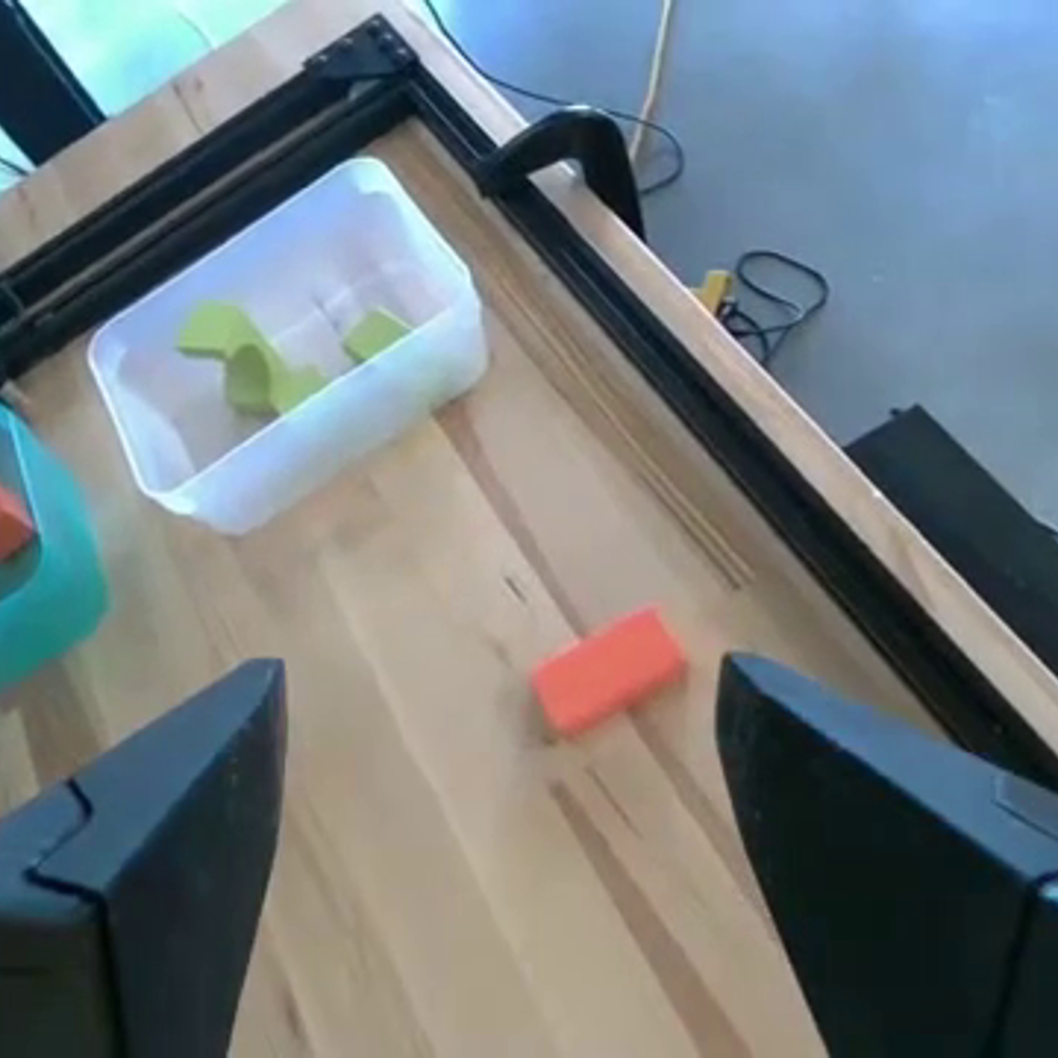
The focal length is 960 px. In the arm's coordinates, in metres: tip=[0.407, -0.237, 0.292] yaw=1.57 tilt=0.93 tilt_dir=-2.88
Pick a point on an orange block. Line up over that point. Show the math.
Orange block: pixel (621, 662)
Going straight down, the gripper lands at: (704, 961)
Error right in the picture ≈ -0.017 m
Error up in the picture ≈ 0.113 m
Picture right, in the arm's axes = (cos(yaw), sin(yaw)) = (cos(1.57), sin(1.57)) = (0.001, 1.000)
Picture up, in the arm's axes = (-sin(yaw), cos(yaw)) = (-1.000, 0.001)
Move = error right × picture right + error up × picture up = -0.017 × (0.001, 1.000) + 0.113 × (-1.000, 0.001) = (-0.113, -0.017) m
Goal = tip + move = (0.407, -0.237) + (-0.113, -0.017) = (0.294, -0.254) m
Distance to move = √((-0.113)² + (-0.017)²) = 0.114 m
Lined up before moving (within 0.02 m)? 0.114 ≥ 0.02, so no
